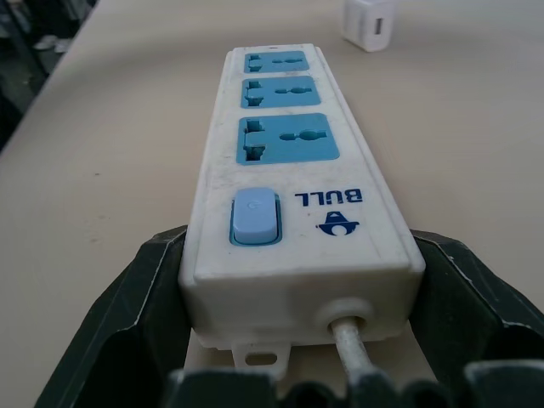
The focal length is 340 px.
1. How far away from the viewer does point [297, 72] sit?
0.162 metres.
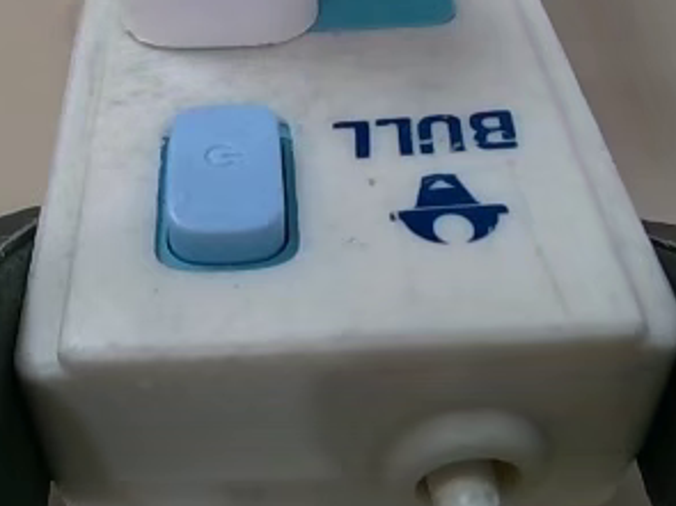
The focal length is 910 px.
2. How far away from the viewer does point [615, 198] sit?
0.086 metres.
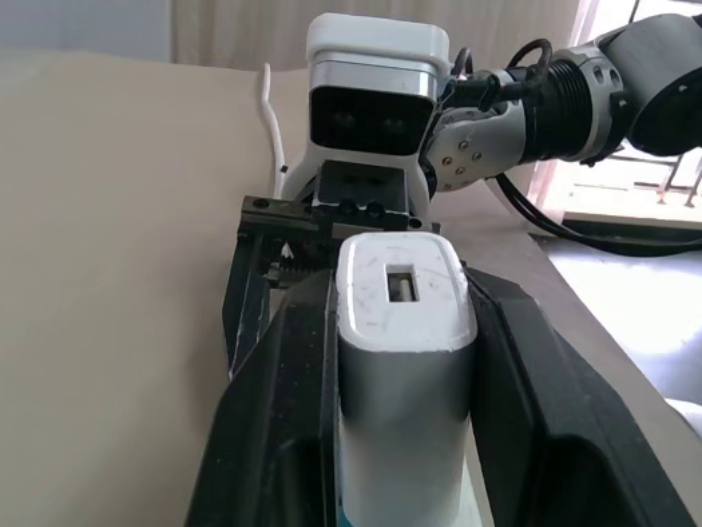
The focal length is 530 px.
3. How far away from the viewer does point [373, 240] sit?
0.098 metres.
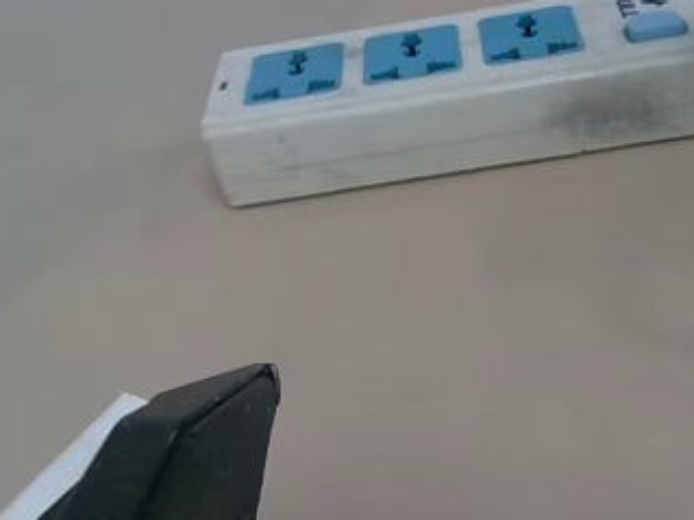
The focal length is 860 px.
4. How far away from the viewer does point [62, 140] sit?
0.372 metres.
